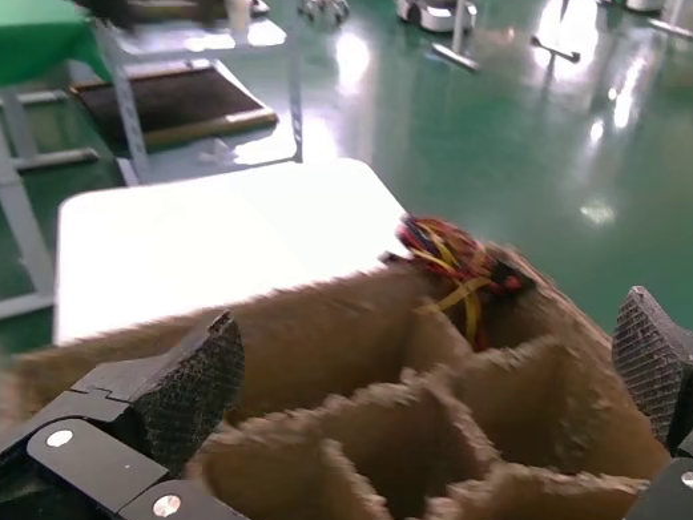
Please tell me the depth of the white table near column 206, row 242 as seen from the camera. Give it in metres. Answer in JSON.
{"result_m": 0.98}
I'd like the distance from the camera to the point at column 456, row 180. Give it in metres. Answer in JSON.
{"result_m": 2.59}
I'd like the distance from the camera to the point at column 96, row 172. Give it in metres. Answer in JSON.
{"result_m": 2.39}
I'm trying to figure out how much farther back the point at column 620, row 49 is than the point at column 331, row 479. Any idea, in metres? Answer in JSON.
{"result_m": 3.66}
